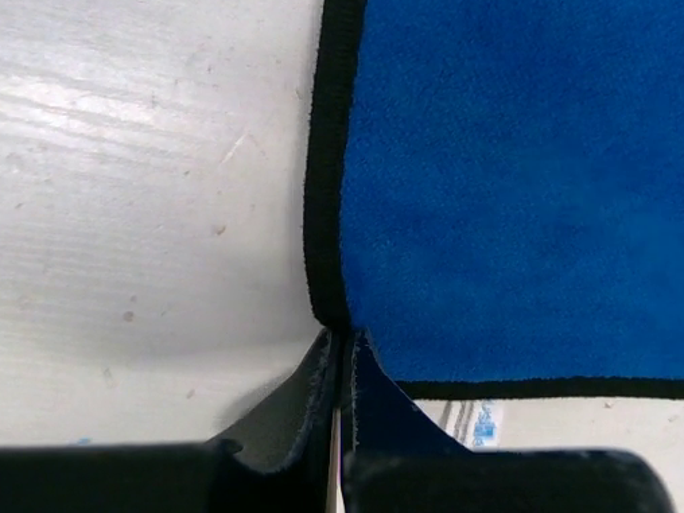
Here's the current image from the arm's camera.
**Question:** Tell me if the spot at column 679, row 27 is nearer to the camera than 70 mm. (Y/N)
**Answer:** N

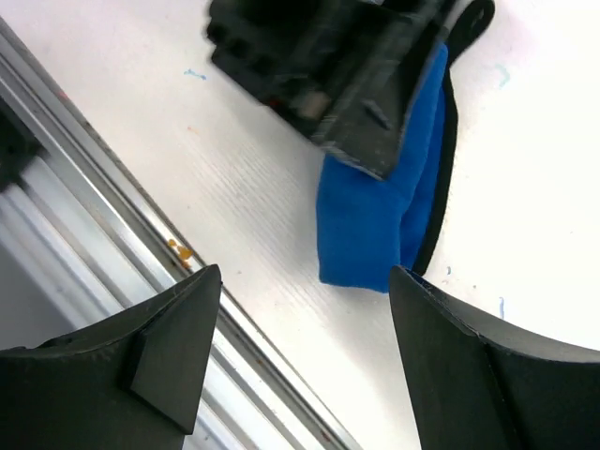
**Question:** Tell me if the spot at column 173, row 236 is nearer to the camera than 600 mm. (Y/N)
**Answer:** Y

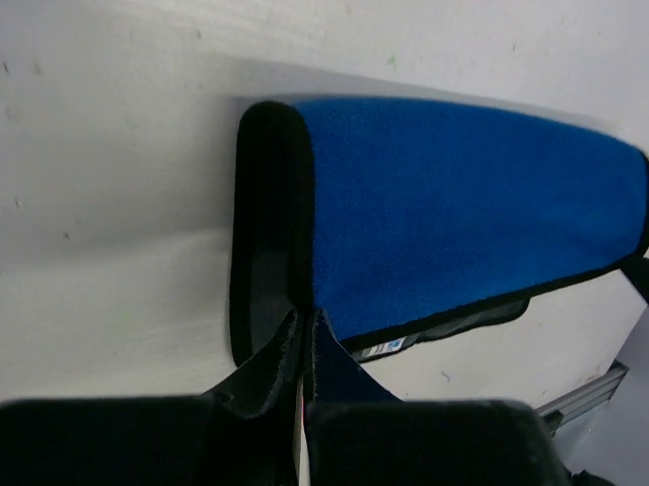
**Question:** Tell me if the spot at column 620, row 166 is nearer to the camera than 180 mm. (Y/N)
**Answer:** N

